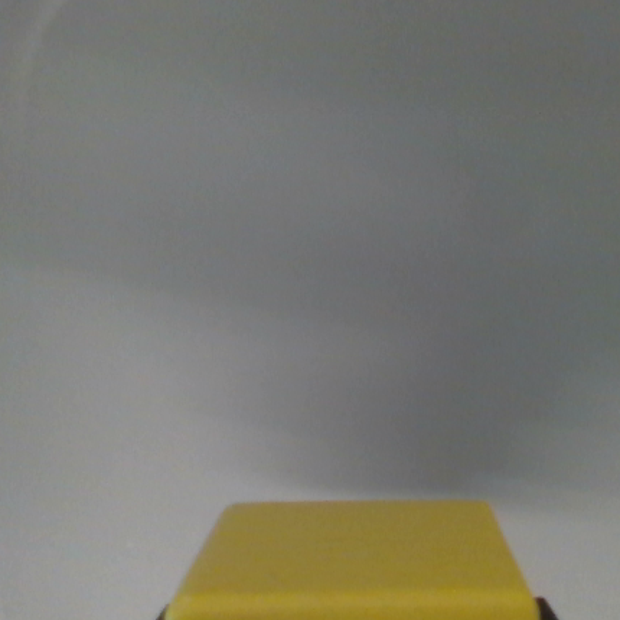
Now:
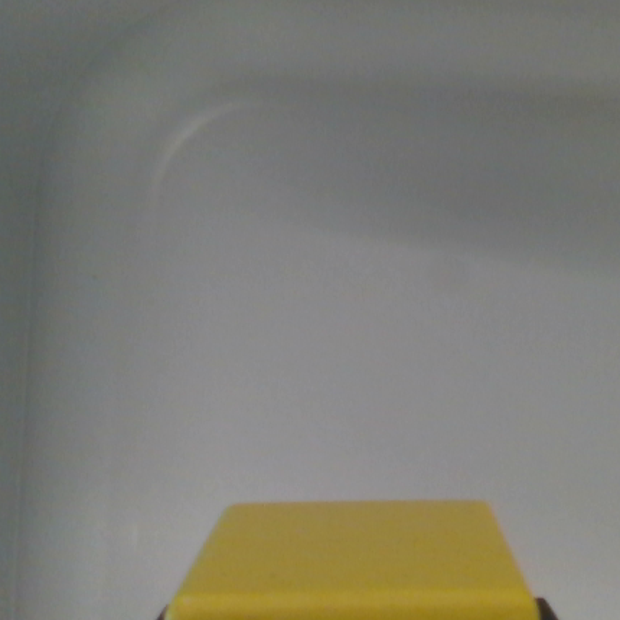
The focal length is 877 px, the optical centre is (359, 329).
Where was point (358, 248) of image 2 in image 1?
[351, 161]
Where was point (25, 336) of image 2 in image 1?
out of view
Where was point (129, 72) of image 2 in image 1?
out of view
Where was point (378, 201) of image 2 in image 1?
[384, 82]
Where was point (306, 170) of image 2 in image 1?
[266, 31]
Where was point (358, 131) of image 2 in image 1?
out of view
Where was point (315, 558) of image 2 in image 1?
moved
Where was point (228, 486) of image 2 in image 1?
[139, 547]
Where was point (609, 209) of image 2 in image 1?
out of view
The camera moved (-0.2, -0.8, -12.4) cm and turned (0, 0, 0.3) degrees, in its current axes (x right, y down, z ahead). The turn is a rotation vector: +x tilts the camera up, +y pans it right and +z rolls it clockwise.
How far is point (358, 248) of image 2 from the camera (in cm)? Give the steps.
Match in image 1: (351, 161)
Lens distortion: small
Corrected for the turn = (351, 161) rotated by (0, 0, -0.3) degrees = (350, 161)
Shift in y = 161 - 248 = -87 px
Pixels from centre = 161 - 329 = -168 px
Depth = (focal length · move down - pixels from centre · move ahead) / shift = (877 · (-0.8) - (-168) · (-12.4)) / (-87) = (-701.6 - 2083.2) / (-87) = -2784.8 / (-87) = 32.0 cm
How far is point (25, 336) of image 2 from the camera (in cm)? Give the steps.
Match in image 1: out of view, so can't triangulate
Estimated depth ≈ 31.2 cm
